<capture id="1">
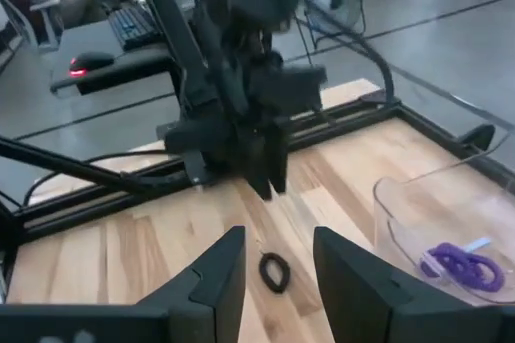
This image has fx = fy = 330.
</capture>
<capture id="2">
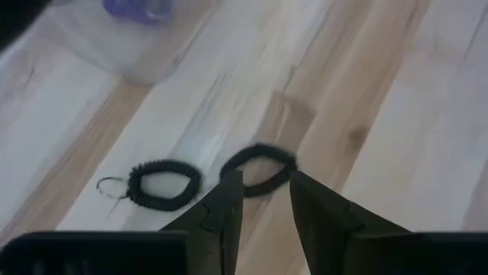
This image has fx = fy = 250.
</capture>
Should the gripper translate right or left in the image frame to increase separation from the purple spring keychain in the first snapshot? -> left
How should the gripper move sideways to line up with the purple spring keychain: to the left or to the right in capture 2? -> left
